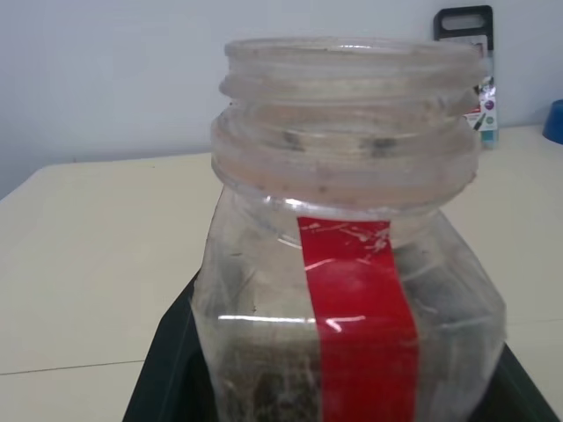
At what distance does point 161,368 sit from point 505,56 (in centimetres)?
71.8

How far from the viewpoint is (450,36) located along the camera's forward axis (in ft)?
1.719

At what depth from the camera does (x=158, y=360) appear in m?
0.063

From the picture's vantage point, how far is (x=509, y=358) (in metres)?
0.069

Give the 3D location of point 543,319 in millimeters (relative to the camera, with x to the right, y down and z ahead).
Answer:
(182, 78, 244)

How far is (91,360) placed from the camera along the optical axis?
249 millimetres

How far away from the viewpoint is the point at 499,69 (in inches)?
23.42

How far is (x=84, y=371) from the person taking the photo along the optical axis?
240 millimetres

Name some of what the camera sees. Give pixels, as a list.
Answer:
- red strip (355, 326)

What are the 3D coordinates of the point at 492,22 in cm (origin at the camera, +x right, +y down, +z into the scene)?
(31.7, -28.5, 53.0)

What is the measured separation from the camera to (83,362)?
247mm

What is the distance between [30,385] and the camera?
0.234m
